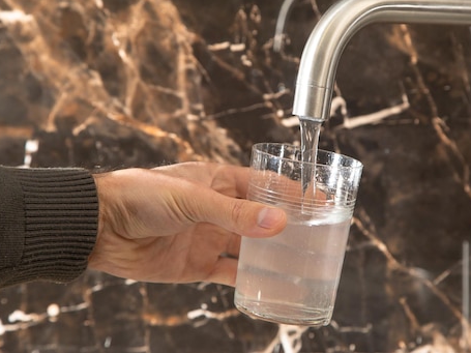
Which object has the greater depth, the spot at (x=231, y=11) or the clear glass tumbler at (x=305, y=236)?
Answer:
the spot at (x=231, y=11)
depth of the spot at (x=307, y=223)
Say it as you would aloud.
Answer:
seventy-seven centimetres
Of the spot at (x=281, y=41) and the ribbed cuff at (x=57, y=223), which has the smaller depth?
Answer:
the ribbed cuff at (x=57, y=223)
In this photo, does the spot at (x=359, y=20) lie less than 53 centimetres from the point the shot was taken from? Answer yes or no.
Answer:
no
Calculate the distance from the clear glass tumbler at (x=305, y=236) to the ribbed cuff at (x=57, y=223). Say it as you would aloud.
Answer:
eighteen centimetres
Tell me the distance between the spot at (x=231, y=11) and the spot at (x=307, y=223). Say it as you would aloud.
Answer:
thirty-six centimetres
